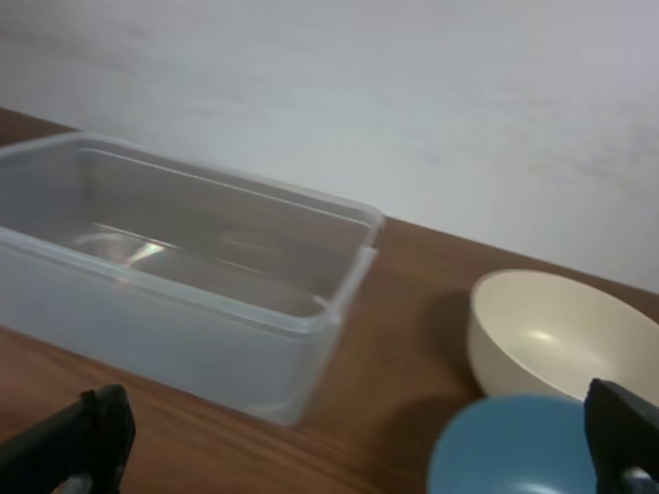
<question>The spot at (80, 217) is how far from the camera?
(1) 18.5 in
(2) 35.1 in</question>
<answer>(1) 18.5 in</answer>
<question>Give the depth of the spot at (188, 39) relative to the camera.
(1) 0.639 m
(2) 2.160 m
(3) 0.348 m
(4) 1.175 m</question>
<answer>(1) 0.639 m</answer>
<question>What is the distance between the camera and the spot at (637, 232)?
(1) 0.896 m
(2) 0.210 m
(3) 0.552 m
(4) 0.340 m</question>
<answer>(3) 0.552 m</answer>
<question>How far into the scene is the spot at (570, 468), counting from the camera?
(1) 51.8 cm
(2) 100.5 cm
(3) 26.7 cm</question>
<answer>(3) 26.7 cm</answer>
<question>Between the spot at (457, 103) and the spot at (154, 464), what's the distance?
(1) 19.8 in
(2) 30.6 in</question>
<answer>(1) 19.8 in</answer>
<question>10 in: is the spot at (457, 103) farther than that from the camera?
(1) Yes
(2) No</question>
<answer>(1) Yes</answer>
